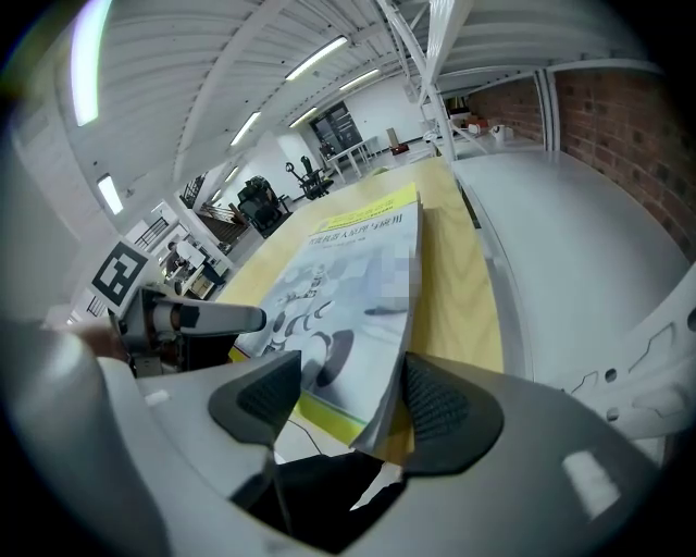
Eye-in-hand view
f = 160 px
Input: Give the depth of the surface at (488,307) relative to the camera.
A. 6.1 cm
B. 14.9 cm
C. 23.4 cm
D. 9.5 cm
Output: D.
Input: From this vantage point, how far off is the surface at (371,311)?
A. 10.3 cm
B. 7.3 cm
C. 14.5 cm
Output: A.
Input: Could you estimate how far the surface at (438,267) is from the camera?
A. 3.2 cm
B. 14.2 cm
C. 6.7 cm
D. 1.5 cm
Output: B.
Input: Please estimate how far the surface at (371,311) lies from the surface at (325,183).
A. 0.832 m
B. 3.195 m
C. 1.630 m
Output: B.
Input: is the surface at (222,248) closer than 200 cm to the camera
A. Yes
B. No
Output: B.
